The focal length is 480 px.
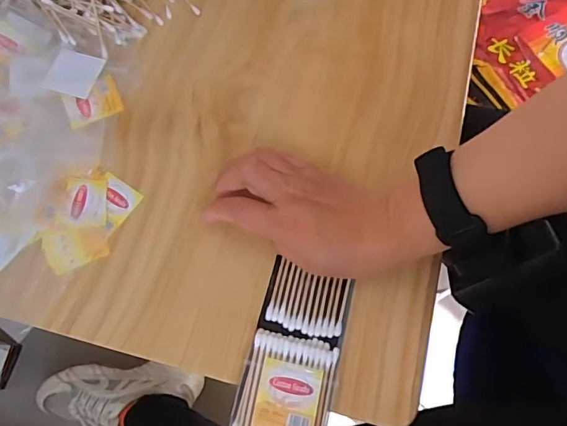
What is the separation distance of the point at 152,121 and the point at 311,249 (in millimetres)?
179

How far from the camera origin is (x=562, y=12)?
1080mm

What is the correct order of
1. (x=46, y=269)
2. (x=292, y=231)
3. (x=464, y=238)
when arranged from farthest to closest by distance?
(x=46, y=269)
(x=292, y=231)
(x=464, y=238)

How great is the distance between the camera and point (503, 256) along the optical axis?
0.288 meters

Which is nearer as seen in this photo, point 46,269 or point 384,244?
point 384,244

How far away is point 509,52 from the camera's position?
41.46 inches

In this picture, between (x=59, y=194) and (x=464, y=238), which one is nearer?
(x=464, y=238)

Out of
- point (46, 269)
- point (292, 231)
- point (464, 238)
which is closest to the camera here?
point (464, 238)

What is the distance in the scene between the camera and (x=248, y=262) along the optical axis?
355 mm

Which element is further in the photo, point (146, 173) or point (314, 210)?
point (146, 173)

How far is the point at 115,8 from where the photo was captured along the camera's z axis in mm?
427

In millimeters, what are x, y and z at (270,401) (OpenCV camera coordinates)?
(-8, 123, 314)

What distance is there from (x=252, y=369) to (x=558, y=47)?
106.5 centimetres

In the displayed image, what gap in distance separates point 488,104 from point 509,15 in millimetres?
264

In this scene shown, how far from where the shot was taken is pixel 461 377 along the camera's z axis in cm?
40.5

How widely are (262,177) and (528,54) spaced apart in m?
0.958

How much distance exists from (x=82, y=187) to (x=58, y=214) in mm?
28

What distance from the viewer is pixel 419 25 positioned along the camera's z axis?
43.8cm

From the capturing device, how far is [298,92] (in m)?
0.415

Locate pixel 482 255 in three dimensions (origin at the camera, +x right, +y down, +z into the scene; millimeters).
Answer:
(121, 26, 292)

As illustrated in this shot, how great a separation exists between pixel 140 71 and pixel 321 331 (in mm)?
271

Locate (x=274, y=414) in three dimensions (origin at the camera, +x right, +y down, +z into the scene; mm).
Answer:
(-6, 131, 311)

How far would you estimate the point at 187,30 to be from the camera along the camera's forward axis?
438mm
